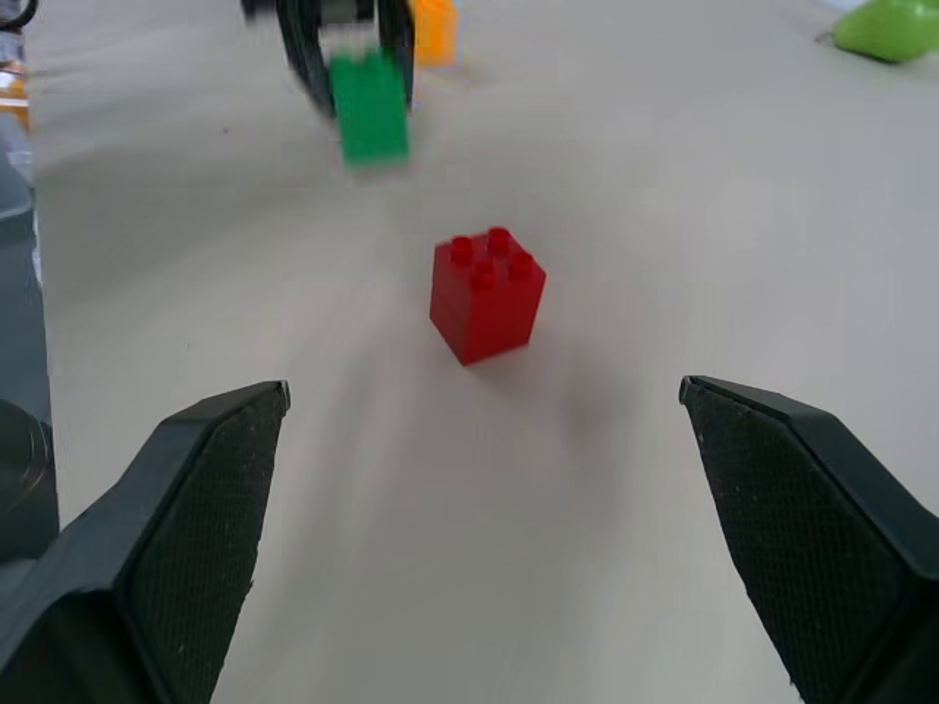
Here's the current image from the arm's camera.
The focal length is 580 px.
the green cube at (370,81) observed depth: 9.5 in.
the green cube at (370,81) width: 1.2 in.
